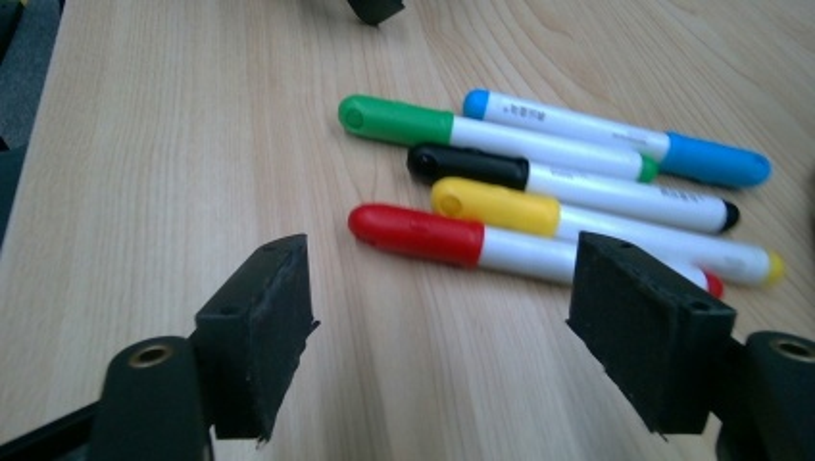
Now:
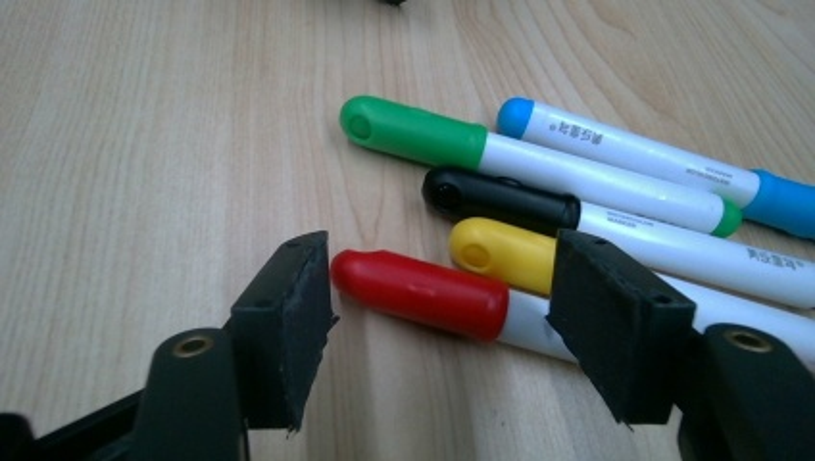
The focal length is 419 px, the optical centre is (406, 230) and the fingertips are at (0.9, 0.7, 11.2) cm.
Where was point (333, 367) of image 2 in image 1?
[350, 307]
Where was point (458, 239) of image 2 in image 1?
[436, 194]
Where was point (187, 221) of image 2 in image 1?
[225, 199]
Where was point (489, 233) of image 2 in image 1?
[460, 188]
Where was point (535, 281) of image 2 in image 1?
[500, 219]
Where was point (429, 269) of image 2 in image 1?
[417, 215]
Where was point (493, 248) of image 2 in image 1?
[463, 198]
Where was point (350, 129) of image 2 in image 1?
[347, 121]
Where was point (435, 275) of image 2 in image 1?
[421, 219]
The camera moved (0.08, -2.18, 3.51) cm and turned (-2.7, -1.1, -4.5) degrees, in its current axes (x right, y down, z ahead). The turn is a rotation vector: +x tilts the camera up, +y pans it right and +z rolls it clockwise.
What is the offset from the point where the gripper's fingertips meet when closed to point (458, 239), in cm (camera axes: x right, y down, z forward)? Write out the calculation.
Match in image 1: (436, 194)
Lens distortion: small
Without the rotation = (436, 194) rotated by (2.7, 1.1, 4.5) degrees = (448, 177)
Parallax in y = 177 − 239 = -62 px
Pixels from centre = 177 − 230 = -53 px
Depth = (focal length × move down − pixels from centre × move ahead) / parallax = (419 × (-2.18) − (-53) × 3.51) / (-62) = (-913.42 − (-186.03)) / (-62) = -727.39 / (-62) = 11.7 cm
Right of the camera = (x − centre x) × depth / focal length = (458 − 406) × 11.7 / 419 = 1.5 cm
Down from the camera = (y − centre y) × depth / focal length = (239 − 230) × 11.7 / 419 = 0.3 cm
Offset = (right, down, depth) − fingertips = (1.5, 0.3, 11.7) − (0.9, 0.7, 11.2) = (0.6, -0.4, 0.5) cm
Between the fingers? maybe
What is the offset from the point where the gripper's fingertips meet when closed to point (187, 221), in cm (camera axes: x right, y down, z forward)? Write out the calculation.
Match in image 1: (225, 199)
Lens distortion: small
Without the rotation = (225, 199) rotated by (2.7, 1.1, 4.5) degrees = (237, 166)
Parallax in y = 166 − 221 = -55 px
Pixels from centre = 166 − 230 = -64 px
Depth = (focal length × move down − pixels from centre × move ahead) / parallax = (419 × (-2.18) − (-64) × 3.51) / (-55) = (-913.42 − (-224.64)) / (-55) = -688.78 / (-55) = 12.5 cm
Right of the camera = (x − centre x) × depth / focal length = (187 − 406) × 12.5 / 419 = -6.5 cm
Down from the camera = (y − centre y) × depth / focal length = (221 − 230) × 12.5 / 419 = -0.3 cm
Offset = (right, down, depth) − fingertips = (-6.5, -0.3, 12.5) − (0.9, 0.7, 11.2) = (-7.4, -1.0, 1.3) cm
Between the fingers? no
